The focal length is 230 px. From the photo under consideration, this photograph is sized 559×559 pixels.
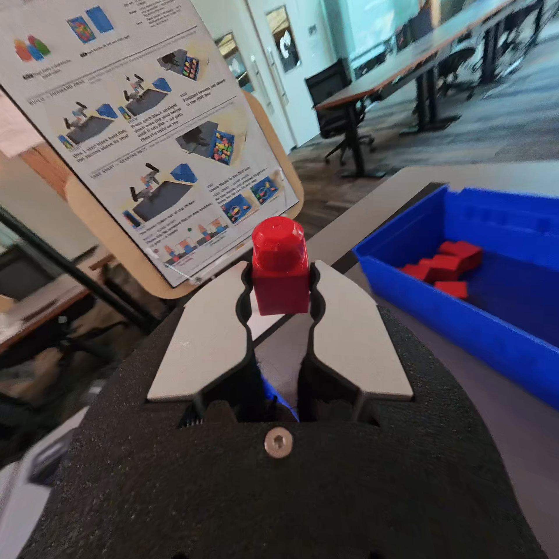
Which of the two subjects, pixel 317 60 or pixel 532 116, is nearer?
pixel 532 116

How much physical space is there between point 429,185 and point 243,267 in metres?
0.689

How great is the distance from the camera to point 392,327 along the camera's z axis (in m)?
0.083

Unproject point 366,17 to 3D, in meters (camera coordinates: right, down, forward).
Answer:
(1.497, -4.538, 4.055)

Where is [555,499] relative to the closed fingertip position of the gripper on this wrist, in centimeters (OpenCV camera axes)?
(23.2, 19.3, 5.3)

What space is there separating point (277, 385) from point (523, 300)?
0.368m

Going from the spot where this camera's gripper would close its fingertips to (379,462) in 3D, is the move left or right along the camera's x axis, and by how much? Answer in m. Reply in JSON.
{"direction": "right", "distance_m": 0.020}

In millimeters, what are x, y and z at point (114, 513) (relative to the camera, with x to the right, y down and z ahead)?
(-29, 41, 41)

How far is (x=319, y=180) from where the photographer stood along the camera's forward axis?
2.966 metres

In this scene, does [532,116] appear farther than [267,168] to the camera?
Yes

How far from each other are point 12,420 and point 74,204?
249.4 cm

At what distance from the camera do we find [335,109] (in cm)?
222.8

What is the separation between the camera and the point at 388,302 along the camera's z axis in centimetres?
40.7

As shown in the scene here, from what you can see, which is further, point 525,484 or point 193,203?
point 193,203

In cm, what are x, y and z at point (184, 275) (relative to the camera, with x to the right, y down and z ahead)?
(-16.3, -0.6, 40.2)

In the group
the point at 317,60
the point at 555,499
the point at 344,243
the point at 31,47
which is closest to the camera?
the point at 555,499

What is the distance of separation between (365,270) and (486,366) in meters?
0.196

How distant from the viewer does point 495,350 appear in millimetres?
249

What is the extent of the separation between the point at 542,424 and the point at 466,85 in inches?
162.85

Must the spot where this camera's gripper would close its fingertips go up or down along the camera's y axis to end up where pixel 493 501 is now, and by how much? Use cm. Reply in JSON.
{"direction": "down", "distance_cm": 5.1}

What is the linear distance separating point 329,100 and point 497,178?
7.270 ft

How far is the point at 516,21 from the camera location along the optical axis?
267.8cm

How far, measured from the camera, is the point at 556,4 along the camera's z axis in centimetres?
319.6

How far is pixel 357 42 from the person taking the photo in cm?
422.1

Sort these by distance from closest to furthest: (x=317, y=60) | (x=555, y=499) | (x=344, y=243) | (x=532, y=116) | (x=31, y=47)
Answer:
(x=555, y=499) → (x=31, y=47) → (x=344, y=243) → (x=532, y=116) → (x=317, y=60)

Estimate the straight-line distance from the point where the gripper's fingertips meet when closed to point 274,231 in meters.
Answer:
0.033

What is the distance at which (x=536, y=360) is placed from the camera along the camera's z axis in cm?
21.0
